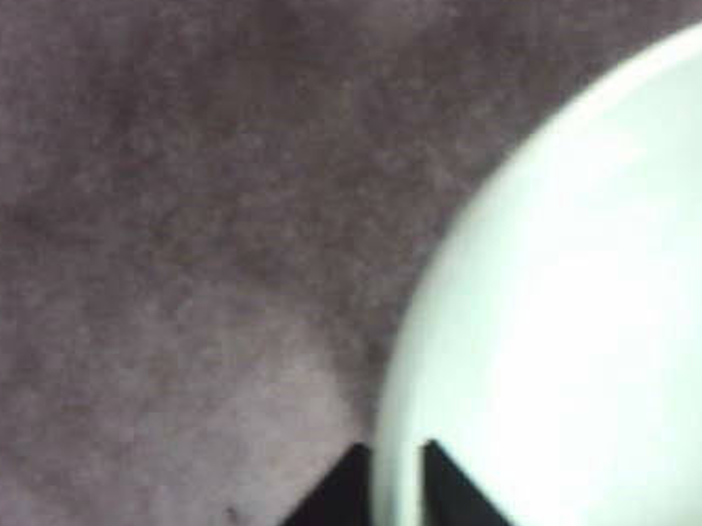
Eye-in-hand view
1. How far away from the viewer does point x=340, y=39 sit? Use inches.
6.0 in
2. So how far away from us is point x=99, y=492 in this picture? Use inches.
6.1 in
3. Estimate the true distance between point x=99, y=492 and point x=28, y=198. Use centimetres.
5.5 cm
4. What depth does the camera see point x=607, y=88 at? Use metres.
0.106 m
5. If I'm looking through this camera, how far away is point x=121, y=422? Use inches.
6.1 in
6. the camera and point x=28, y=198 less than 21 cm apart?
Yes
